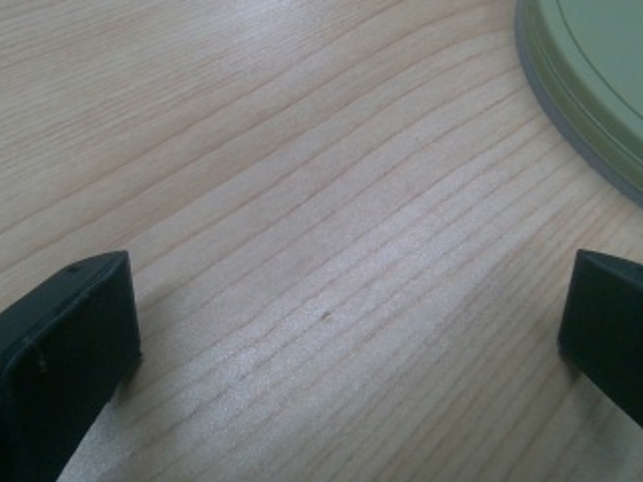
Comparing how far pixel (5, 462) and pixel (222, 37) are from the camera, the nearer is pixel (5, 462).
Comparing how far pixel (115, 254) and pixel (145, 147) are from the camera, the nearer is pixel (115, 254).
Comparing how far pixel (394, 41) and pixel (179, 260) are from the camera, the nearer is pixel (179, 260).
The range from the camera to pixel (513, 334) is 3.9 inches.
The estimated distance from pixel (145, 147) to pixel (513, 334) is 4.1 inches.
